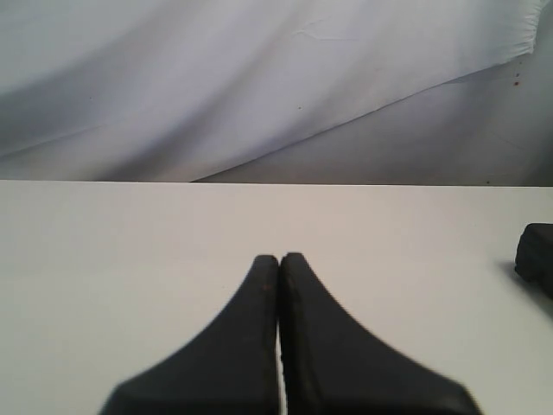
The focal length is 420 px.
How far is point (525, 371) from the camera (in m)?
0.368
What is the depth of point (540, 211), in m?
0.657
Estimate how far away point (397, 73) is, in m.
0.906
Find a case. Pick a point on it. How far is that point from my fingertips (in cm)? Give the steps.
Where the fingertips would meet: at (280, 301), depth ≈ 12.0 cm
Case: at (537, 254), depth ≈ 45.8 cm
Forward = object depth - fingertip depth = 45.8 - 12.0 = 33.8 cm
Right of the fingertips ≈ 27.8 cm
Down from the fingertips ≈ 3.9 cm
Distance = sqrt(forward^2 + right^2 + down^2) = sqrt(33.8^2 + 27.8^2 + 3.9^2) = 43.9 cm
